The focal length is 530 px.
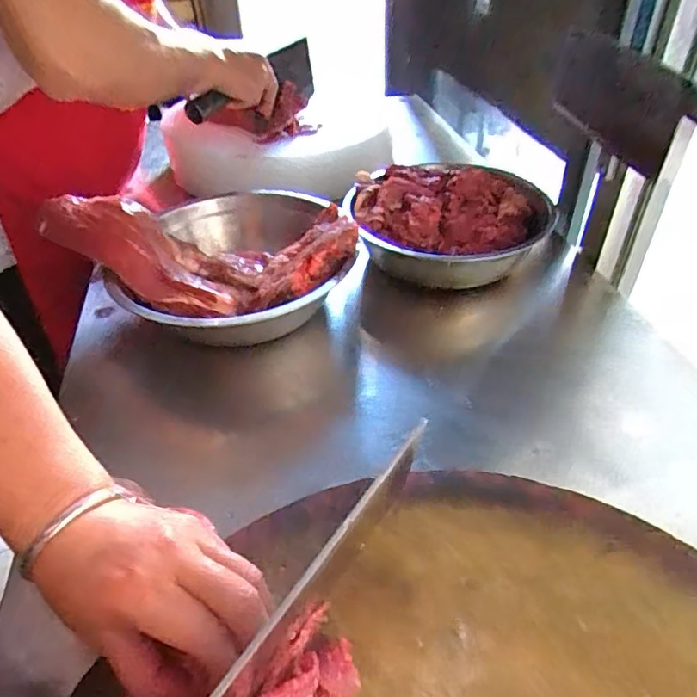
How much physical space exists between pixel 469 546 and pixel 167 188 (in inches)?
30.95

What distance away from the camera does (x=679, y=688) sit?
27.5 centimetres

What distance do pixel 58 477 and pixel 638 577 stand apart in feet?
1.090

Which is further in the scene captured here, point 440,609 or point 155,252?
point 155,252

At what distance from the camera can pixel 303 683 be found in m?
0.259

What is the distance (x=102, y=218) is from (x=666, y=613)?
1.895 feet

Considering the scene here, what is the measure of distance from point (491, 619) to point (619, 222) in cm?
48.6

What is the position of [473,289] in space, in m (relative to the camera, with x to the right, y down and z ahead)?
(0.145, -0.068, 0.614)

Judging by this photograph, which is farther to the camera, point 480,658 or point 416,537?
point 416,537

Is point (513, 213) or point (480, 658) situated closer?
point (480, 658)

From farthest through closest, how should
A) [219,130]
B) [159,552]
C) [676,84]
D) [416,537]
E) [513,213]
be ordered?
[219,130] → [513,213] → [676,84] → [416,537] → [159,552]

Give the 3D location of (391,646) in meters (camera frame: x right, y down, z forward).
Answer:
(0.024, 0.168, 0.298)

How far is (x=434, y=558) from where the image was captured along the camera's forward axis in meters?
0.329

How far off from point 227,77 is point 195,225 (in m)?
0.217

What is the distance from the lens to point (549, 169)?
139.1 cm

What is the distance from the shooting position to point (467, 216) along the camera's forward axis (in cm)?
62.2

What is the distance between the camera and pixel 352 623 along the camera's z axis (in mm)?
307

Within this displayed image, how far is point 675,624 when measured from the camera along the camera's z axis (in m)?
0.296

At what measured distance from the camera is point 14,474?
0.879 ft

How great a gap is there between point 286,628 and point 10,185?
2.319 feet

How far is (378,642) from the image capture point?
300 mm

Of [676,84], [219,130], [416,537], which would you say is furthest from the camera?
[219,130]

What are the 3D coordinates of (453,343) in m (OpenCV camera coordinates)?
(0.122, -0.006, 0.619)
